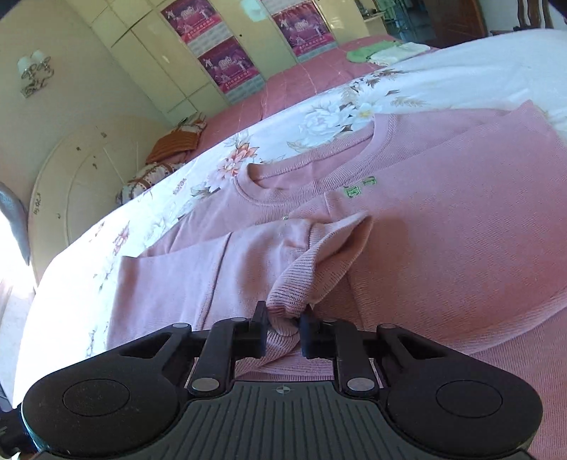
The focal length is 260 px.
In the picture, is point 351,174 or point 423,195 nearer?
point 423,195

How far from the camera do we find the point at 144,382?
52 mm

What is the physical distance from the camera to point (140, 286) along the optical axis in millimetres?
312

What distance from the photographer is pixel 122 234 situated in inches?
18.36

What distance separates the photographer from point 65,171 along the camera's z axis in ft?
3.358

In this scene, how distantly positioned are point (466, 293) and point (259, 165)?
0.274 metres

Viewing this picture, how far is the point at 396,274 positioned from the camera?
160mm

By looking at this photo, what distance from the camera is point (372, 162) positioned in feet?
0.754

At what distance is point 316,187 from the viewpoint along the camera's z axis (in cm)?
25.1

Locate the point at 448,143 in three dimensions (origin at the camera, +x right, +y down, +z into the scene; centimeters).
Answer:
(14.9, -9.1, 19.4)

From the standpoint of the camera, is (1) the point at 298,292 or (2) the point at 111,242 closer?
(1) the point at 298,292

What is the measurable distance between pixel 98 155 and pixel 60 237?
637mm

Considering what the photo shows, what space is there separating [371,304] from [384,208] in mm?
78

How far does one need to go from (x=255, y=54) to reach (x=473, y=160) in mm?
2334

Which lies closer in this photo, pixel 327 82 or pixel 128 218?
pixel 128 218

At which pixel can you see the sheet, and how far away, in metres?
(461,74), 0.242 metres

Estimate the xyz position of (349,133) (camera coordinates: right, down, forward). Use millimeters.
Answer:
(77, -130, 284)

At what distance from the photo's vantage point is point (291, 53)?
1.856 meters
